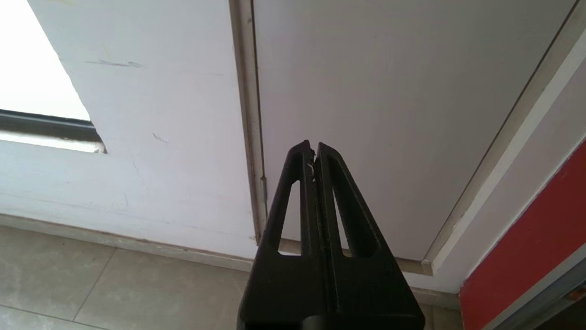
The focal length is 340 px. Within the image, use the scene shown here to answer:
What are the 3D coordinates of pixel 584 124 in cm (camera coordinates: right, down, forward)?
(51.2, -7.1, 61.0)

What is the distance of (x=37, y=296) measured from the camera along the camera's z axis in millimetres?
1147

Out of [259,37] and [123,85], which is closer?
[259,37]

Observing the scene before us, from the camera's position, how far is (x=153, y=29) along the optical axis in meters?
0.622

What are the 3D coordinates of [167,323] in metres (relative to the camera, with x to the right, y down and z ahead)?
(-0.412, 0.523, 1.101)

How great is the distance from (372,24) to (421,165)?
0.354 m

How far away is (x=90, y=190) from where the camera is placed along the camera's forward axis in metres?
1.056

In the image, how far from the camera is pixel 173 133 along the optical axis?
80.7 cm

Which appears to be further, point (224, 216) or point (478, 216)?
point (224, 216)

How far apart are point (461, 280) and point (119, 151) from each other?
3.461 ft

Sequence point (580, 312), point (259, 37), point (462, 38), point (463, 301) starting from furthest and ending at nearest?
point (463, 301)
point (580, 312)
point (259, 37)
point (462, 38)

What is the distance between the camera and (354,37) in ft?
1.978

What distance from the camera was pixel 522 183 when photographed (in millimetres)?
729

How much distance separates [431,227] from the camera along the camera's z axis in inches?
37.01

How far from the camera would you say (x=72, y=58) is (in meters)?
0.702

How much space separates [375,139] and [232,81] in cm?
33.0

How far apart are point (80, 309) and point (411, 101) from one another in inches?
47.90

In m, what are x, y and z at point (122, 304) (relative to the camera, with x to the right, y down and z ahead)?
(-0.585, 0.477, 1.140)

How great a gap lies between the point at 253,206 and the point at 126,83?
449mm

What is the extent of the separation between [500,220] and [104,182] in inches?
42.63

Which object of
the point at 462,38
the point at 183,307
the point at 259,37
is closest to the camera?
the point at 462,38

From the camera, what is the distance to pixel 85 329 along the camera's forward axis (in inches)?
42.45

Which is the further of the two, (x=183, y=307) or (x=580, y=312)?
(x=183, y=307)
